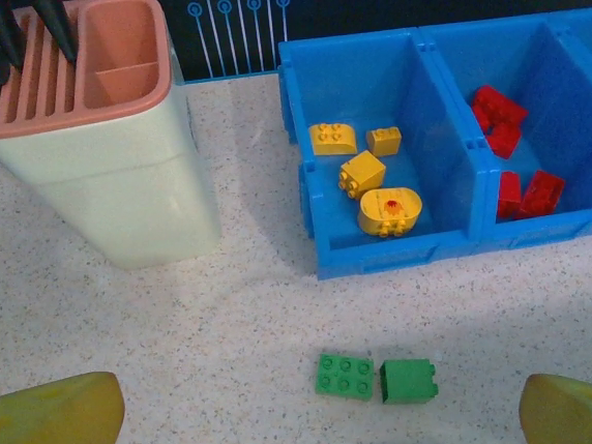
Of the green lego at (345, 377) and the red lego at (542, 196), which one is closer to the gripper's fingertips?
A. the green lego
B. the red lego
A.
Left or right: in which direction does the beige holder at (96, 134) need to move to be horizontally centred, with the camera kept still?
A. right
B. left
A.
vertically in the picture, does the green lego at (345, 377) go down or up to reach the beige holder at (96, 134)?
A. up
B. down
A.
hey, quick one: if someone slid the red lego at (542, 196) over to the beige holder at (96, 134), would it be getting closer to the camera or farther from it?
A. closer
B. farther
A.
